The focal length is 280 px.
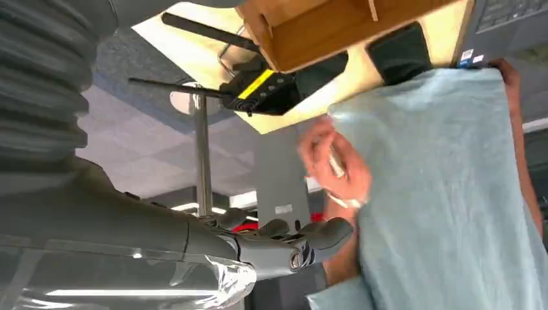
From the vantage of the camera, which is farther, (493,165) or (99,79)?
(99,79)

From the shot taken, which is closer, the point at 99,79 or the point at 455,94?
the point at 455,94

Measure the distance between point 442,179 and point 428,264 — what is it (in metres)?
0.145

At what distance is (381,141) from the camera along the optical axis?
1.757 feet

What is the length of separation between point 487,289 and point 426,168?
0.207m

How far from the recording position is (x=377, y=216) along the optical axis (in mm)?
507

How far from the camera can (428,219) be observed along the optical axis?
474mm

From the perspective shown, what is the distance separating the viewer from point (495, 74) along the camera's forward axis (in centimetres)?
50.6

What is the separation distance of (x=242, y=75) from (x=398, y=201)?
34.7 cm

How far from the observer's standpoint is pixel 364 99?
570 mm

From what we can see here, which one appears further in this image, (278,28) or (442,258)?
(442,258)

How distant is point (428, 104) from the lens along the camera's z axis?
521 millimetres

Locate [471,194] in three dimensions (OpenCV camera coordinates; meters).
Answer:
(0.335, 0.063, 0.471)

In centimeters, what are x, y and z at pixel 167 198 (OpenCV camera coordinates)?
(-131.8, 51.5, 344.6)

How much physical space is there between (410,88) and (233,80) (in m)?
0.335

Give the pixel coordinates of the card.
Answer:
(335, 165)

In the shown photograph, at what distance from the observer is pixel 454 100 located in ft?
1.677

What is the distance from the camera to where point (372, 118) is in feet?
1.814
